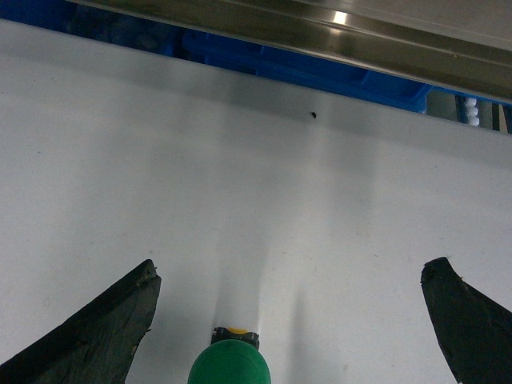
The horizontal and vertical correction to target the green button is one inch left and three inches down.
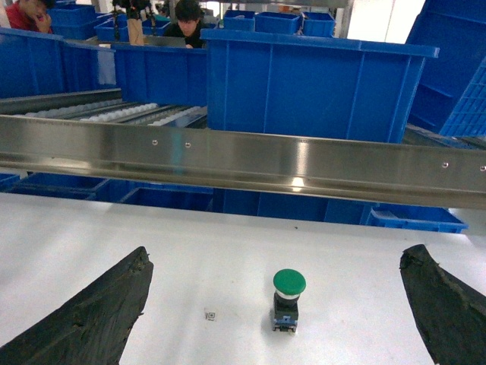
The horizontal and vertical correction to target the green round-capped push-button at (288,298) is one inch right and nine inches down.
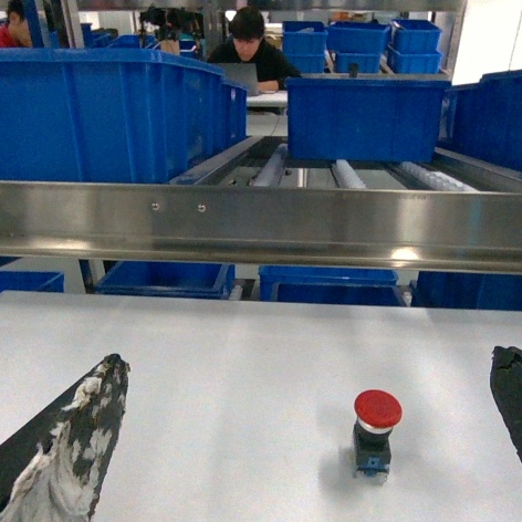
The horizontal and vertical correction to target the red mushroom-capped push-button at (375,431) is three inches right and nine inches down.
